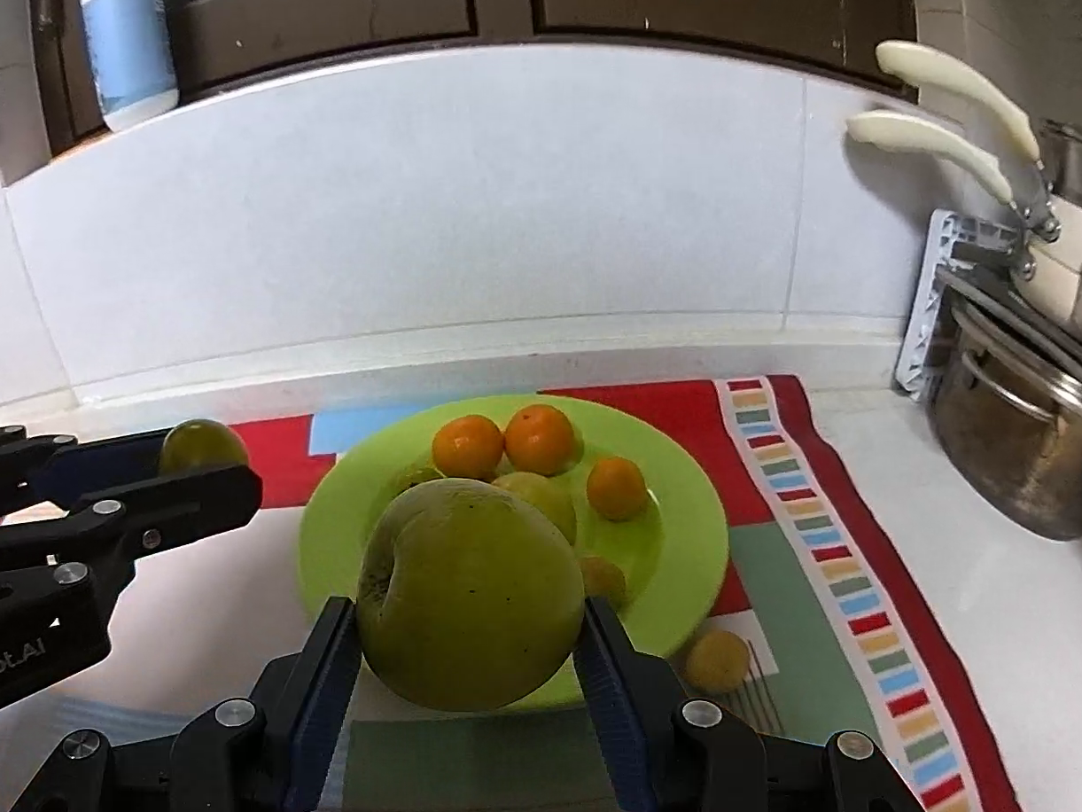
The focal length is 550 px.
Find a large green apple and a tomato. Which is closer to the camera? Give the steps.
Large green apple: pixel (470, 592), depth ≈ 9.1 cm
Tomato: pixel (203, 443), depth ≈ 14.5 cm
Comparison: 9.1 < 14.5
Closer to the camera: large green apple
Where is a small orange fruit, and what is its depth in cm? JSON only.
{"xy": [719, 660], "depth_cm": 19.3}
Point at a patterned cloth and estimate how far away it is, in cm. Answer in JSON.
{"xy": [894, 588], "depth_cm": 22.2}
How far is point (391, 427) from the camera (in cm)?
34.5
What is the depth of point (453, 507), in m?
0.100
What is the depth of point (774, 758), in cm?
6.4
